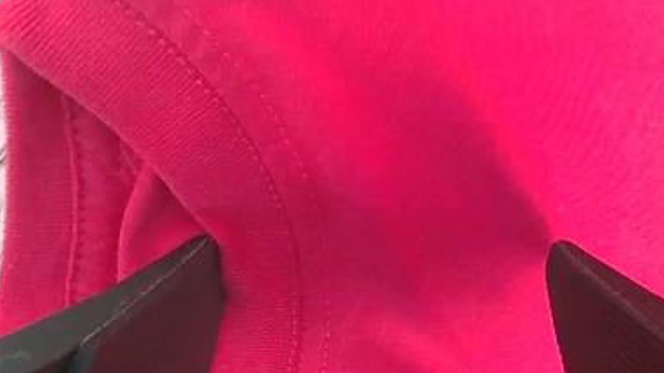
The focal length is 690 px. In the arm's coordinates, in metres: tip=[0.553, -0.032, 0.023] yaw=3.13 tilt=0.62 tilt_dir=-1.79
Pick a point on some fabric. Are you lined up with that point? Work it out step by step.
Fabric: pixel (430, 11)
Where the gripper would land, going straight down: (381, 255)
Offset right in the image ≈ 0.009 m
Offset up in the image ≈ 0.051 m
Image right, in the arm's axes = (cos(yaw), sin(yaw)) = (cos(3.13), sin(3.13)) = (-1.000, 0.012)
Image up, in the arm's axes = (-sin(yaw), cos(yaw)) = (-0.012, -1.000)
Move = offset right * image right + offset up * image up = 0.009 * (-1.000, 0.012) + 0.051 * (-0.012, -1.000) = (-0.010, -0.051) m
New position = tip + move = (0.553, -0.032) + (-0.010, -0.051) = (0.543, -0.083) m
Distance to move = sqrt((-0.010)^2 + (-0.051)^2) = 0.052 m
Lined up (within 0.02 m)? 0.052 >= 0.02, so no
